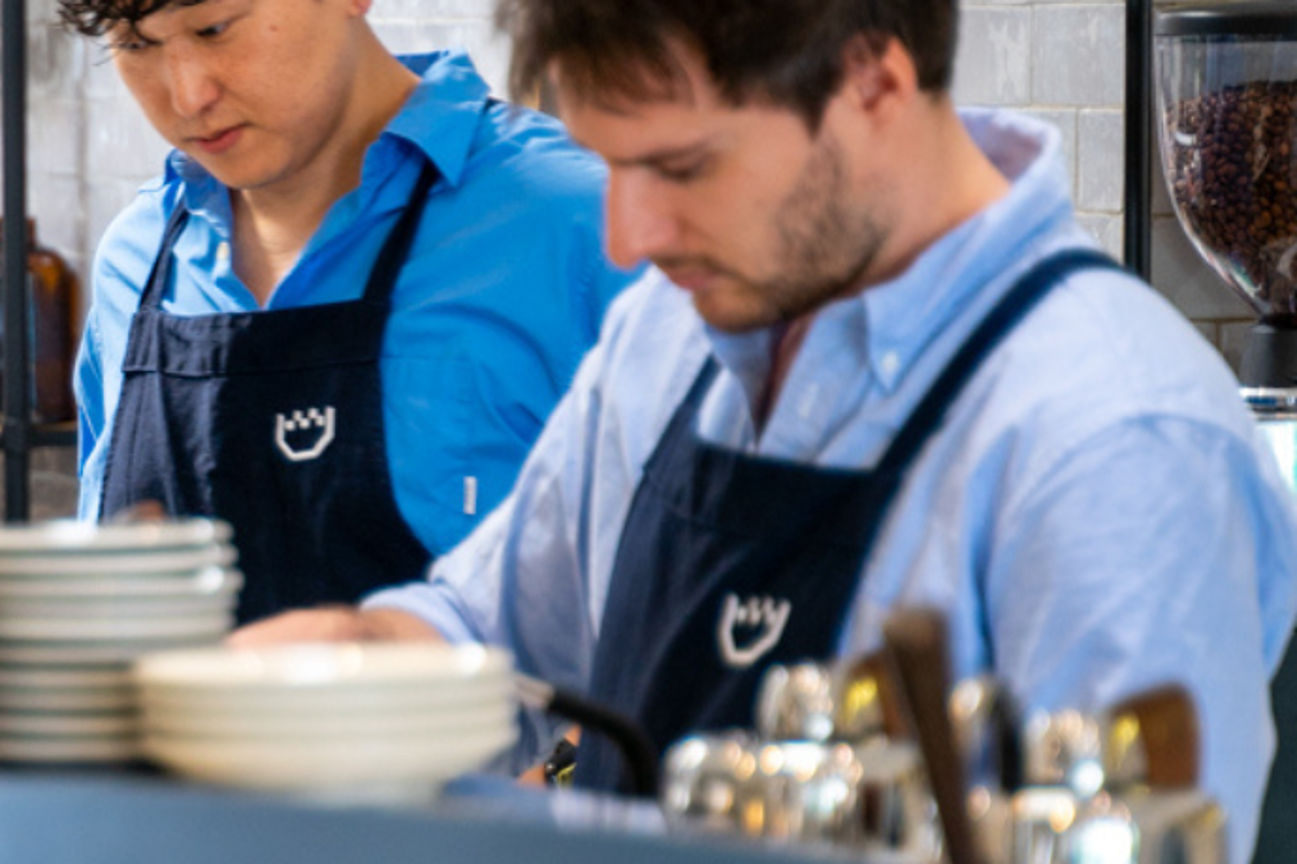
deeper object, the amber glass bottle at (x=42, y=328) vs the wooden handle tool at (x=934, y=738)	The amber glass bottle
